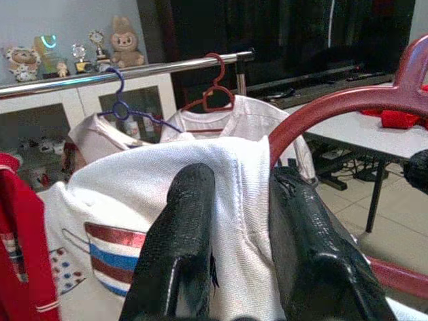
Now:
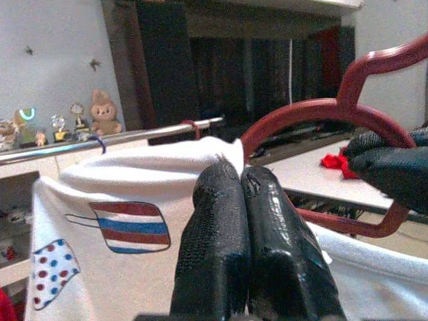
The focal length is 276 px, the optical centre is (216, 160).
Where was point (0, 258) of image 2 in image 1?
[36, 183]
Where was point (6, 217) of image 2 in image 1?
[37, 146]
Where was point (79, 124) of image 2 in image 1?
[100, 55]
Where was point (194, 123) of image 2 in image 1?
[219, 57]
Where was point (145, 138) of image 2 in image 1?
[167, 71]
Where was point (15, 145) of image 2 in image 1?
[38, 75]
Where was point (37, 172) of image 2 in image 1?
[60, 104]
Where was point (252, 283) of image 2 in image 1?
on the gripper
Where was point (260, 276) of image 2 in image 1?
on the gripper
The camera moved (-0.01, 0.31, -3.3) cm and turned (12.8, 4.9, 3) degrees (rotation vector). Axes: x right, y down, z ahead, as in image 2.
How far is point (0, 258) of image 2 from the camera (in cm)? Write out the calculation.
Match in image 1: (36, 183)
Lens distortion: small
Corrected for the turn = (36, 183) rotated by (-12.8, -4.9, -3) degrees = (-7, 263)
Shift in x = -7 - 0 = -7 px, too small to triangulate
Depth: about 94.0 cm
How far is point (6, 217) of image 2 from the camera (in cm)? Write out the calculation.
Match in image 1: (37, 146)
Lens distortion: small
Corrected for the turn = (37, 146) rotated by (-12.8, -4.9, -3) degrees = (-1, 220)
Shift in x = -1 - 6 = -7 px, too small to triangulate
Depth: about 95.4 cm
